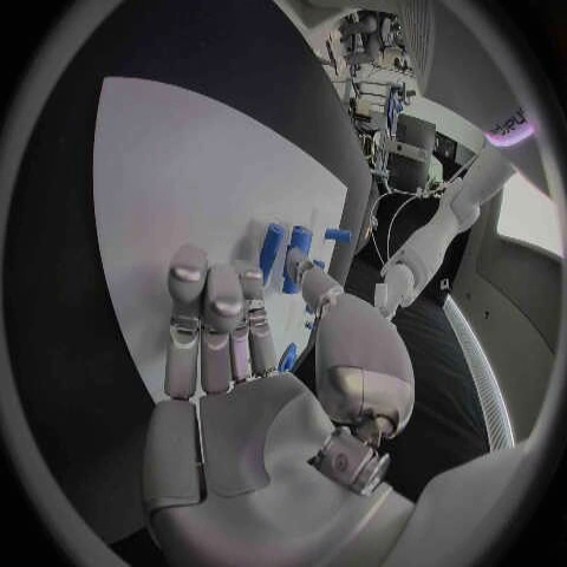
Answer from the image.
- depth of pixel (247,236): 14 centimetres
- viewer distance to pixel (336,253): 41 centimetres
- line length pixel (333,271) to pixel (208,221): 40 centimetres
- 3D dist pixel (265,129) to pixel (282,235): 8 centimetres
